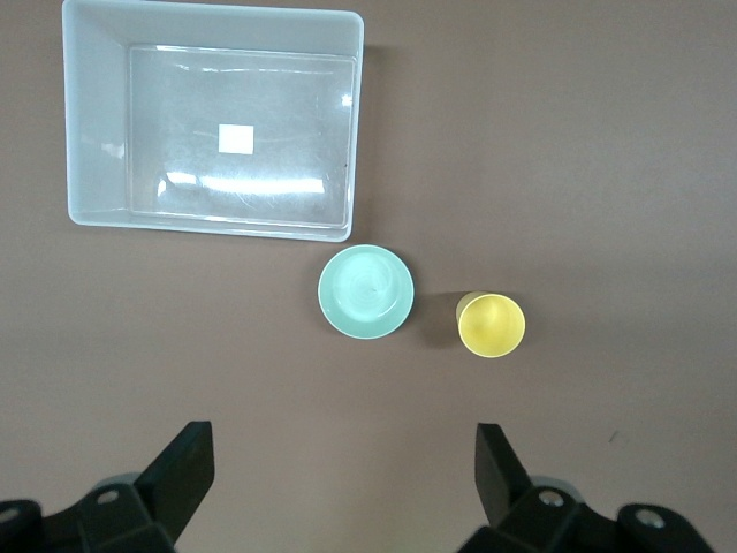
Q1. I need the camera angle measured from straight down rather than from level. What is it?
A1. 7°

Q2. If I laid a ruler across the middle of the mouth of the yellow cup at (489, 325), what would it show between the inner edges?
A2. 0.07 m

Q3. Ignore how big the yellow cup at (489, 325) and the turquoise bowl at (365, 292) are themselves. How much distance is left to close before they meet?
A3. 0.05 m

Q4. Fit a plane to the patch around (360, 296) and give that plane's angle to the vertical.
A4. 89°

